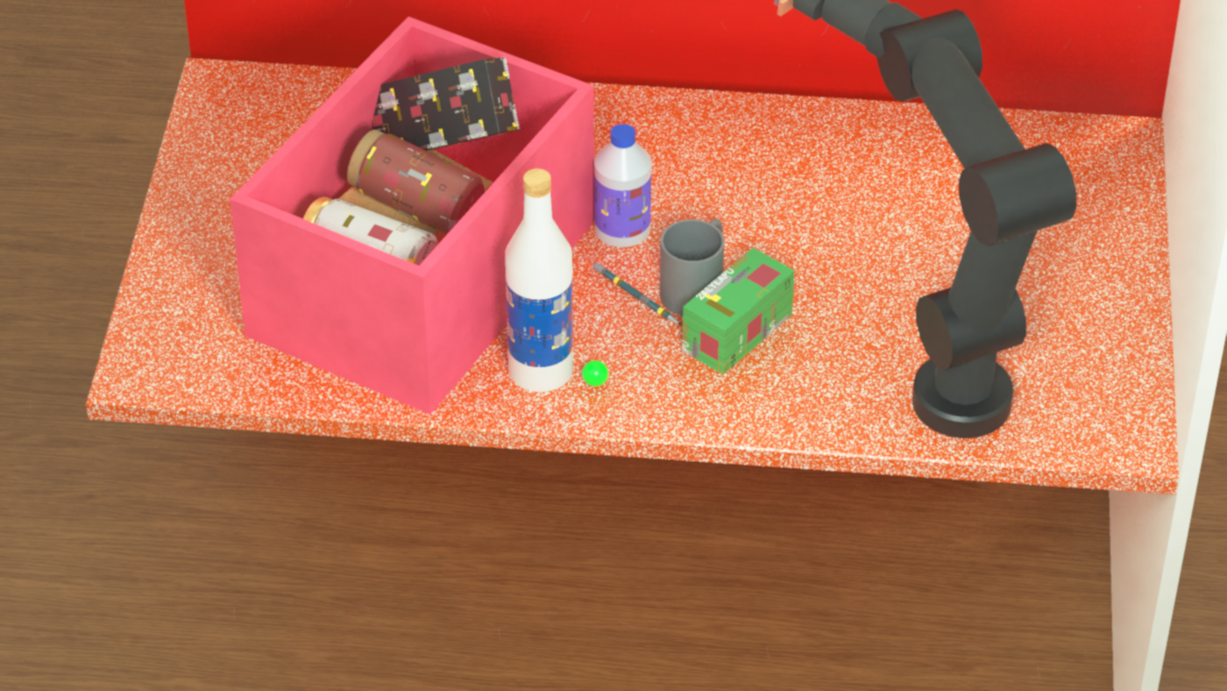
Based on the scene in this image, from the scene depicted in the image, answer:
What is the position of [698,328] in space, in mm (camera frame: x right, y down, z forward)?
(99, -20, 3764)

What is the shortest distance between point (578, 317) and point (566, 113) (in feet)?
0.82

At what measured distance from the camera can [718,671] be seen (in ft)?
14.03

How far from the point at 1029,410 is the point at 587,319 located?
53.6 centimetres

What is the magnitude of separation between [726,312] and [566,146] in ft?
0.91

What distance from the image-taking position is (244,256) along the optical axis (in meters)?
3.73

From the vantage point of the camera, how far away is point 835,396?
3.76 m

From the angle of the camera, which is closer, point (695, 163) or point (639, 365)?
point (639, 365)

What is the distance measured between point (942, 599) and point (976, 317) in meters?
0.87

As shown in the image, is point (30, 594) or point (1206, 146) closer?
point (1206, 146)

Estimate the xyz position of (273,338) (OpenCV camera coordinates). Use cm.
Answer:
(-40.1, -0.8, 380.1)

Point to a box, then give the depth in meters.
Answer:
(738, 310), 3.753 meters

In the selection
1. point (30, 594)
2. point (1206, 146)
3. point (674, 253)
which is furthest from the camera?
point (30, 594)

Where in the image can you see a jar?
(413, 181)

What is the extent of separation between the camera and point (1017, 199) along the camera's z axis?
339.4cm

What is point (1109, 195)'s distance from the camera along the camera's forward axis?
4.01 m

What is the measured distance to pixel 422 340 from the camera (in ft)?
11.99

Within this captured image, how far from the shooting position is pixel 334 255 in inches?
143.27

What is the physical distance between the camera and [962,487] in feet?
14.81
